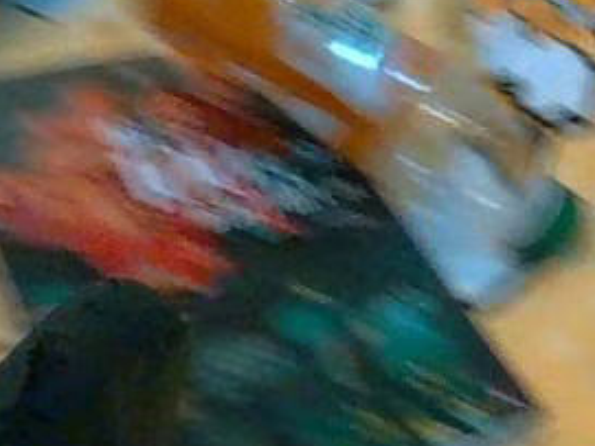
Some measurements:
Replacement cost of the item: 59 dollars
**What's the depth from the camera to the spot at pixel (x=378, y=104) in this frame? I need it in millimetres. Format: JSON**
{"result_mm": 330}

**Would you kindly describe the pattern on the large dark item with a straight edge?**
Blurred multicoloured patches on a dark background

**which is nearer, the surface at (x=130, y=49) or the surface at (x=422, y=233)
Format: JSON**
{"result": "surface at (x=422, y=233)"}

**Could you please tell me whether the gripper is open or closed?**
It isn't possible to tell from this blurry photo whether the gripper is open or closed.

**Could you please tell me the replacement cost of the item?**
The replacement cost of the item is 59 dollars.

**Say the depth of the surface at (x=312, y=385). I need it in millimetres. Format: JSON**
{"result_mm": 280}

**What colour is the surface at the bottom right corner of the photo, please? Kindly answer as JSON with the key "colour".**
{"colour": "tan"}

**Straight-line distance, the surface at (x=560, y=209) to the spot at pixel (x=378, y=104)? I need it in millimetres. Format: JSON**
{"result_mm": 96}

